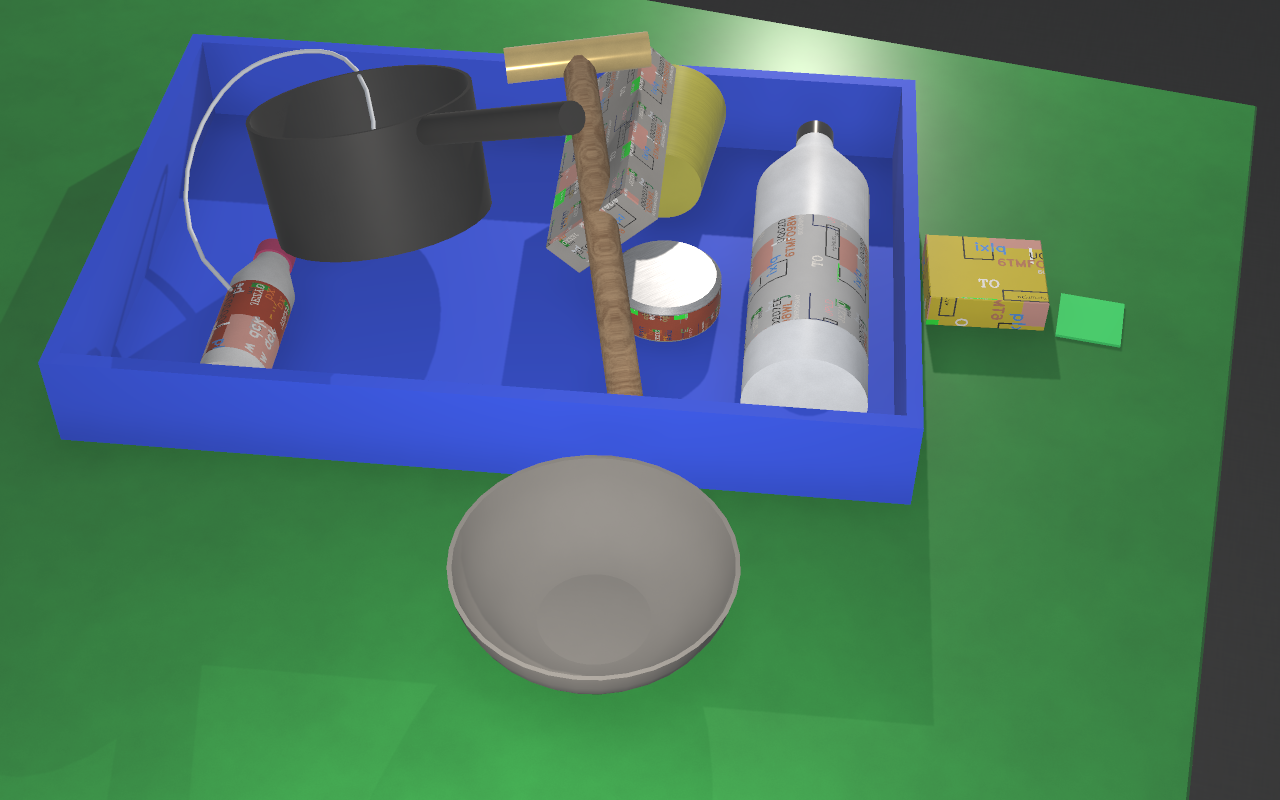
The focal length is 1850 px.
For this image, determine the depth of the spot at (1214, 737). 2.17m.
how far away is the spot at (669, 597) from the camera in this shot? 1.21m.
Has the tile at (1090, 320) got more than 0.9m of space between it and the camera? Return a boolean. True
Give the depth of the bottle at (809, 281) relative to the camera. 1.30m.
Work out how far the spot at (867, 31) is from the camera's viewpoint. 3.21m.
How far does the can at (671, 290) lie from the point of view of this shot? 1.37m.
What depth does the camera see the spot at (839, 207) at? 1.37m.
